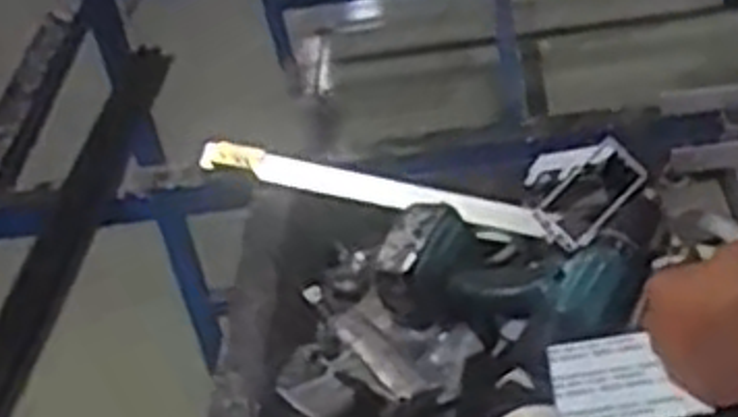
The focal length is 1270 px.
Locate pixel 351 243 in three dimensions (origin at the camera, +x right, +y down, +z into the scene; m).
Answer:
(-0.017, 0.037, 1.322)

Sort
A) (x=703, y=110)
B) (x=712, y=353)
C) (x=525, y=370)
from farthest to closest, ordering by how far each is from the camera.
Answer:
(x=703, y=110), (x=525, y=370), (x=712, y=353)

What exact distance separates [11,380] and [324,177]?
0.376 metres

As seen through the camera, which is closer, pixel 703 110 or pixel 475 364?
pixel 475 364

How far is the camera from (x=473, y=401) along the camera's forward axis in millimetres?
1111

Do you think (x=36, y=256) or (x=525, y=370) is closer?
(x=525, y=370)

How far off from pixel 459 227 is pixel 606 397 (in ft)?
1.162

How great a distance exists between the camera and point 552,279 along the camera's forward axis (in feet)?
3.746

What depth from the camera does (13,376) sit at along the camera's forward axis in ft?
3.640

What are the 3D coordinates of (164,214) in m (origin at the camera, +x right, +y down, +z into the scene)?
(-0.220, 0.008, 1.426)

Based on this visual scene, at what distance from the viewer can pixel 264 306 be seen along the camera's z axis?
118.3 cm

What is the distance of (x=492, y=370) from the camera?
46.27 inches

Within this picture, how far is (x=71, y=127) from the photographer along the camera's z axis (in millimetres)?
1558

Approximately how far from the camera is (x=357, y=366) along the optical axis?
111.8 centimetres

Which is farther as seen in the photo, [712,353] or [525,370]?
[525,370]

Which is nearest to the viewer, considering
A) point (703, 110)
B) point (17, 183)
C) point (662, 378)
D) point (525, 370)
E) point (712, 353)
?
point (712, 353)

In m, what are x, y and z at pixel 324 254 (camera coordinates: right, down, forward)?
(-0.045, 0.048, 1.337)

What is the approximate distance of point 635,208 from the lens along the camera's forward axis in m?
1.210

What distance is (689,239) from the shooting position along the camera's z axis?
1221 mm

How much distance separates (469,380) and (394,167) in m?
0.291

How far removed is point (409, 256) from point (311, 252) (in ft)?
0.500

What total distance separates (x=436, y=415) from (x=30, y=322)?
35.9 centimetres

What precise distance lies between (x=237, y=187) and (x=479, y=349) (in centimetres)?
34.8
